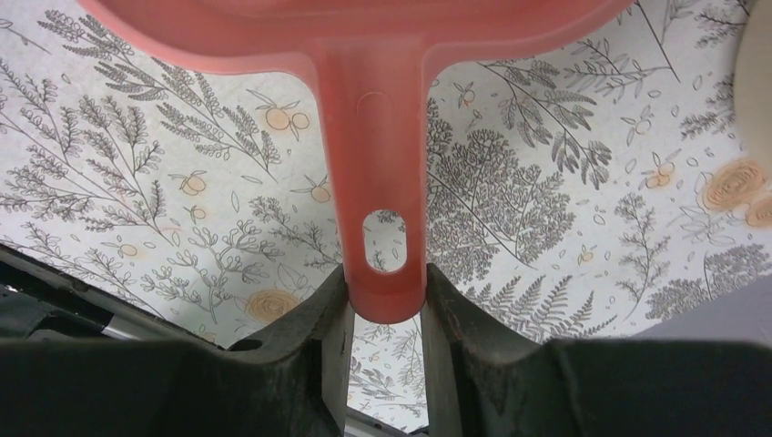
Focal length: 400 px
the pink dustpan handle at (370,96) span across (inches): 0.9
